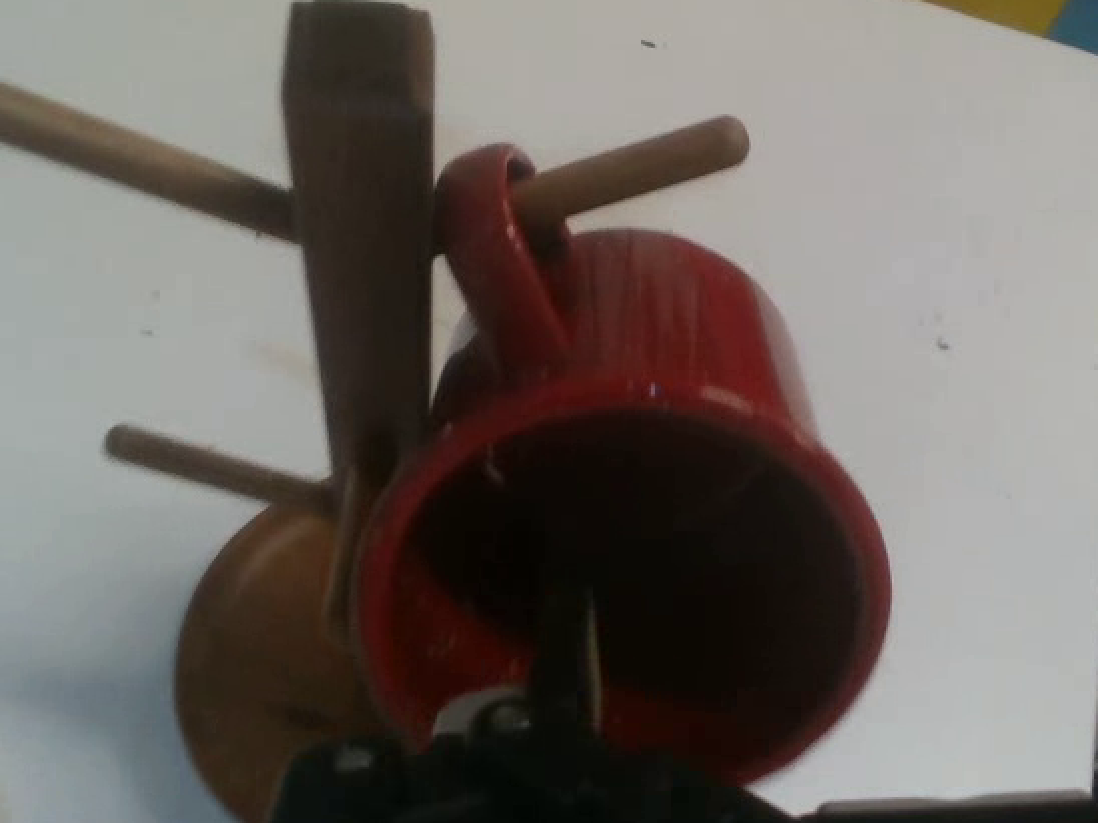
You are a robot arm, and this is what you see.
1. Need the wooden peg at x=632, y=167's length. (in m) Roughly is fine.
0.04 m
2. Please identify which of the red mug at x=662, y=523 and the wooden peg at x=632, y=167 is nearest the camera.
The wooden peg
